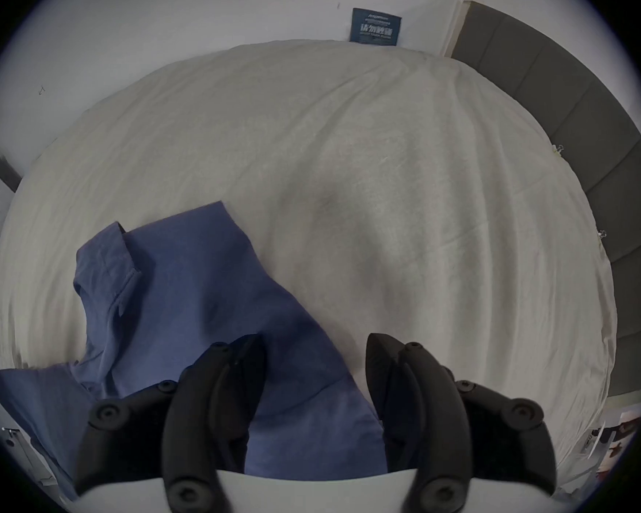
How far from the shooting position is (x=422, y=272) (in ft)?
0.421

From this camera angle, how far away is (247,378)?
0.085 metres

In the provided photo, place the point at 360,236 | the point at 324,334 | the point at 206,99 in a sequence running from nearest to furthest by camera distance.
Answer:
the point at 324,334, the point at 360,236, the point at 206,99

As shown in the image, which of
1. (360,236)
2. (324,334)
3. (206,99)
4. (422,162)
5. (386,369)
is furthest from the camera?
(206,99)

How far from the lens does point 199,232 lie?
126 mm

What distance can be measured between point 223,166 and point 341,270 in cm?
12.8

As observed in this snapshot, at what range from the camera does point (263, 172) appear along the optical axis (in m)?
0.148

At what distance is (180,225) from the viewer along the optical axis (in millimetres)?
126

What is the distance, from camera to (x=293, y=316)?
11.8 centimetres

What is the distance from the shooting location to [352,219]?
13.8 centimetres

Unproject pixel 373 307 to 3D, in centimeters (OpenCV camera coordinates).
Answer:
(3.2, 3.1, 12.0)

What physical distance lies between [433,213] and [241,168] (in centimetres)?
15.6

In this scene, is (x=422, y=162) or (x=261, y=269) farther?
(x=422, y=162)

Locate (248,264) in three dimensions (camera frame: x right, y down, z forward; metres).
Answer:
(-0.046, 0.005, 0.126)

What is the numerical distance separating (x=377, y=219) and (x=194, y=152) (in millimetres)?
175

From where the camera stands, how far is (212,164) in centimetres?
15.1

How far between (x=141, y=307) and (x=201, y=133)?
0.176m

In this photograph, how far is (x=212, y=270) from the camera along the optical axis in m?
0.123

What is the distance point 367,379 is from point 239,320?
8.6 cm

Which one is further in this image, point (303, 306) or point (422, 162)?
point (422, 162)

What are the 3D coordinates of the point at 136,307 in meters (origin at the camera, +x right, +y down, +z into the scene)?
(-0.134, 0.038, 0.109)

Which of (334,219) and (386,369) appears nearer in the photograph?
(386,369)

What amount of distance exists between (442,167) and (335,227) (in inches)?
4.94
